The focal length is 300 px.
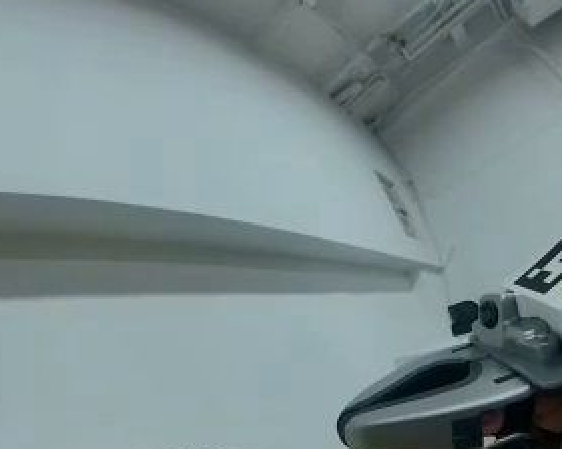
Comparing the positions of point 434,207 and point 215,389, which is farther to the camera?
point 434,207

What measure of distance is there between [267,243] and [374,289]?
0.890 metres

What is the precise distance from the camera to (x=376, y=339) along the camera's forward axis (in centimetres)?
145.7

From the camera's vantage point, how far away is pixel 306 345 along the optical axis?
3.437 ft

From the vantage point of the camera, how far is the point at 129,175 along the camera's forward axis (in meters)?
0.680

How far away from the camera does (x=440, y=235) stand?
281.2cm

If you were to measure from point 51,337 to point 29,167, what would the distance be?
370 millimetres

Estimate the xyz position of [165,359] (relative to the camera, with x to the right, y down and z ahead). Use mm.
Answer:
(-270, 323, 640)

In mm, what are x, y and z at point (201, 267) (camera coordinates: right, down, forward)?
(-236, 126, 890)

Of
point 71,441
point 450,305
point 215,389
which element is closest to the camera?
point 71,441

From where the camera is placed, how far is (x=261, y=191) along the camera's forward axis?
1.065 metres

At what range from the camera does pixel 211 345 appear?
76.0cm

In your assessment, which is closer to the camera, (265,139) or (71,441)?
(71,441)

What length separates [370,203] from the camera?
1.901 meters

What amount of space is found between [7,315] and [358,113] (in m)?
3.274

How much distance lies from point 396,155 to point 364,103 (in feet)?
2.016

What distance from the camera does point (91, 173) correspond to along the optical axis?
60.2 centimetres

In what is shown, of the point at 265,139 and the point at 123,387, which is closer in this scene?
the point at 123,387

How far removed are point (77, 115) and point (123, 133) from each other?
130 mm

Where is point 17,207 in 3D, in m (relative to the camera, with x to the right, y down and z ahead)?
(-0.515, -0.065, 0.470)

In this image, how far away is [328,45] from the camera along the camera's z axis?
2367 mm

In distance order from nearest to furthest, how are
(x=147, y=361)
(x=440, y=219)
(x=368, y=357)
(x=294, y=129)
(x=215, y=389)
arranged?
(x=147, y=361) → (x=215, y=389) → (x=368, y=357) → (x=294, y=129) → (x=440, y=219)

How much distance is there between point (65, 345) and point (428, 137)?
11.242ft
